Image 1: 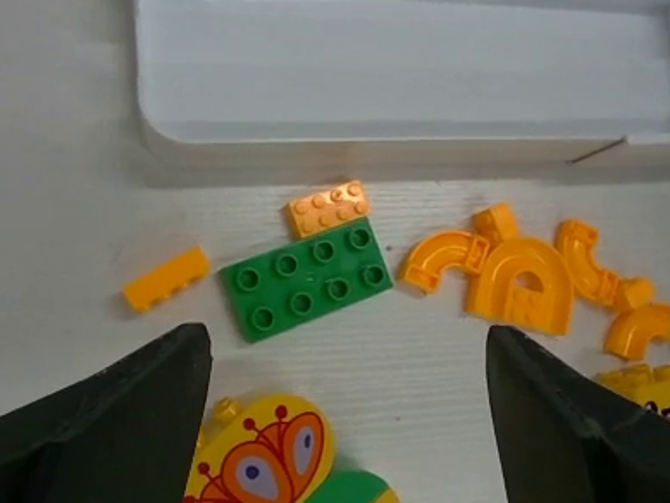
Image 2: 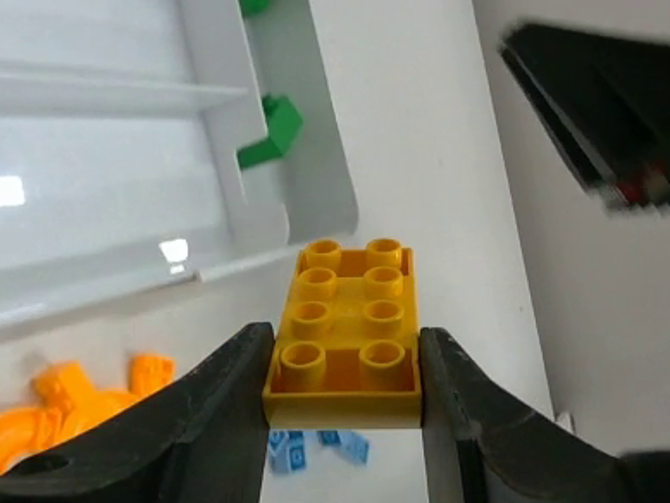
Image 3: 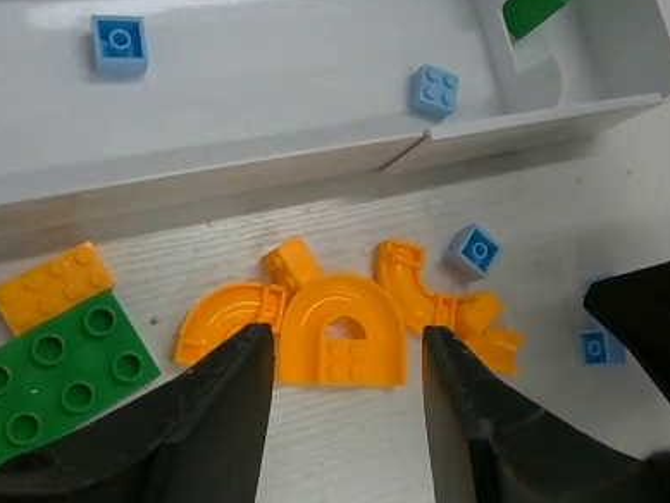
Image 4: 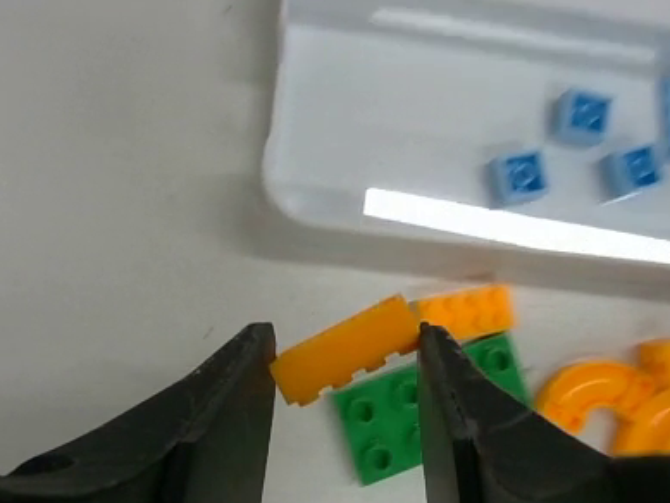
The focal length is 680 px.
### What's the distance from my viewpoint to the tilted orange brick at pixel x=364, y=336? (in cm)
14.9

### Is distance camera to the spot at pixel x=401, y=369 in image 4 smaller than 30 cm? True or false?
true

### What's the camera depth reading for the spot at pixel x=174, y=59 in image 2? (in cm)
33.9

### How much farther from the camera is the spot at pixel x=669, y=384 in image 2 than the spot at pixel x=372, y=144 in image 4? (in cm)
49.5

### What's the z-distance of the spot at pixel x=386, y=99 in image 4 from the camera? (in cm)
23.4

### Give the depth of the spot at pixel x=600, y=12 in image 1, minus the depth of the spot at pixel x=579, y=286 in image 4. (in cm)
8.9

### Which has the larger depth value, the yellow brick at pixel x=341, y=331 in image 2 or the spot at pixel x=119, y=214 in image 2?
spot at pixel x=119, y=214 in image 2

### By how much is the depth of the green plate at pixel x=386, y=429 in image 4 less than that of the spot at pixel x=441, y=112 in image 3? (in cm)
5.3

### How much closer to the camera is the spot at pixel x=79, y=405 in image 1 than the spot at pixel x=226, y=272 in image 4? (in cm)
12.7

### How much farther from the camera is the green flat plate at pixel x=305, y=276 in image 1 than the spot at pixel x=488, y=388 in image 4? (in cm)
16.4

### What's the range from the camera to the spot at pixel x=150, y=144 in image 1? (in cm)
25.2

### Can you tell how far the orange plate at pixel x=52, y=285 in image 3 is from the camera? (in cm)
20.6

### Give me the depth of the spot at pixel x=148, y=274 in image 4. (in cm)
22.3

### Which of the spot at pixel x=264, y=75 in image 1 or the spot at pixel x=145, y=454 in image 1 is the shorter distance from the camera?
spot at pixel x=145, y=454 in image 1

